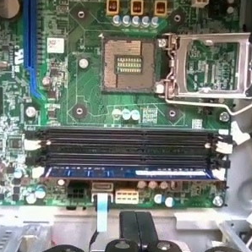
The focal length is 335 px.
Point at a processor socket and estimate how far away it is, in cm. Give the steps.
Pixel: (128, 64)
Edge pixels: (127, 92), (129, 38)
Apparent size = sqrt((129 - 127)^2 + (92 - 38)^2) = 54 px
True size ≈ 4.2 cm
Depth = focal length * true size / apparent size = 335 * 4.2 / 54 = 26.1 cm
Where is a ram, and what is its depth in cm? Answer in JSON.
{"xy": [128, 173], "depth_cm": 26.0}
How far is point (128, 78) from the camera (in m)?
0.27
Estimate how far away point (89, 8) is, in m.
0.26
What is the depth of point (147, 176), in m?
0.25
